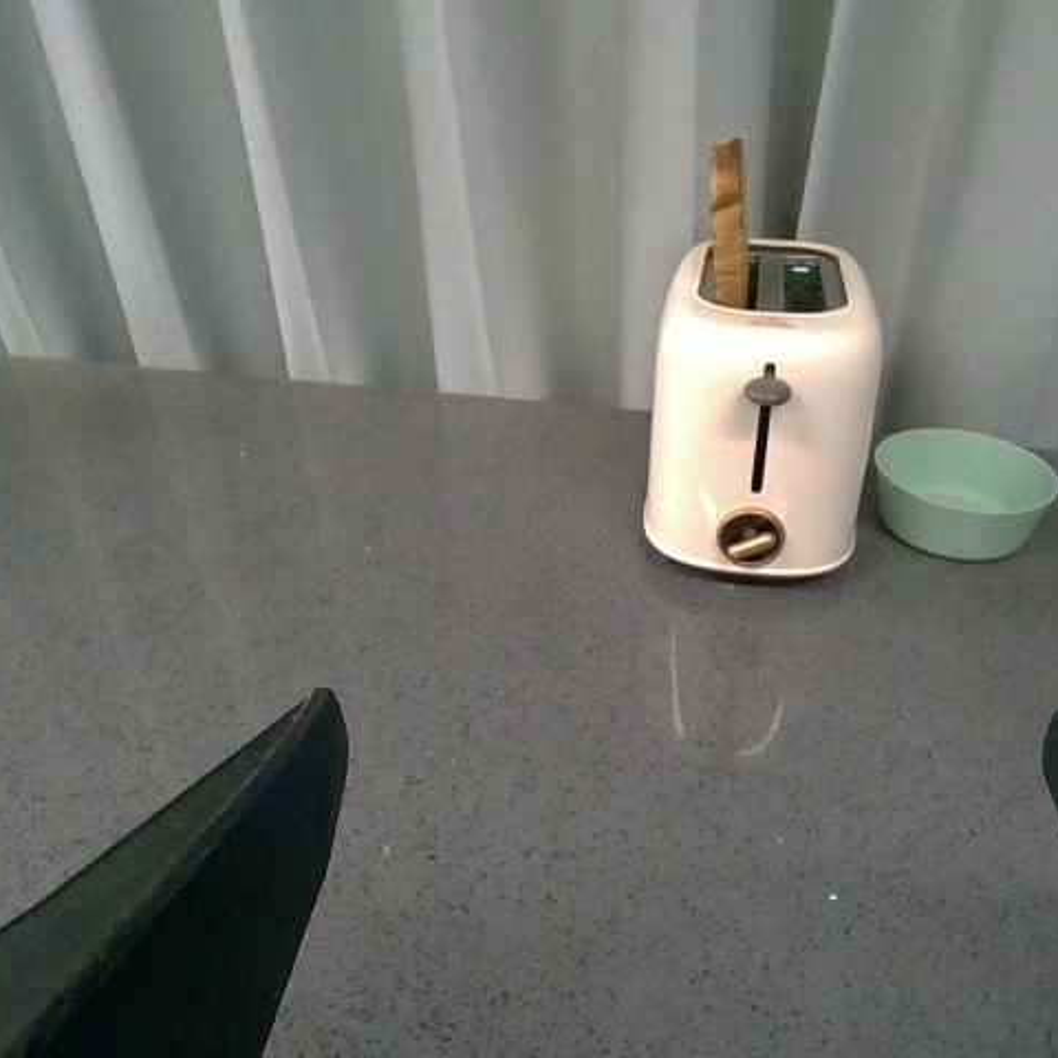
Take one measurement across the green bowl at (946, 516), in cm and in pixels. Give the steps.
Real size ≈ 11.2 cm
Edge pixels: (880, 493), (1056, 493)
Apparent size = 1056 − 880 = 176 px
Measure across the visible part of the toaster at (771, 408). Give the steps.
Real size ≈ 12.2 cm
Edge pixels: (653, 399), (871, 417)
Apparent size = √((871 − 653)² + (417 − 399)²) = 219 px
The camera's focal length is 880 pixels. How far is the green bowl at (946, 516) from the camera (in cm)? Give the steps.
Distance = focal length × real size ÷ apparent size = 880 × 11.2 ÷ 176 = 56.0 cm
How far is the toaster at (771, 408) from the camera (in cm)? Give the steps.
Distance = focal length × real size ÷ apparent size = 880 × 12.2 ÷ 219 = 49.0 cm
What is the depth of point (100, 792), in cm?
40.4
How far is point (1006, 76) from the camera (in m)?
0.577
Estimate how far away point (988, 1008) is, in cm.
31.9
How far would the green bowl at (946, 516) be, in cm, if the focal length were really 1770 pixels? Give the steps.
Distance = focal length × real size ÷ apparent size = 1770 × 11.2 ÷ 176 = 112.6 cm
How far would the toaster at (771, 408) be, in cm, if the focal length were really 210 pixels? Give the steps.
Distance = focal length × real size ÷ apparent size = 210 × 12.2 ÷ 219 = 11.7 cm
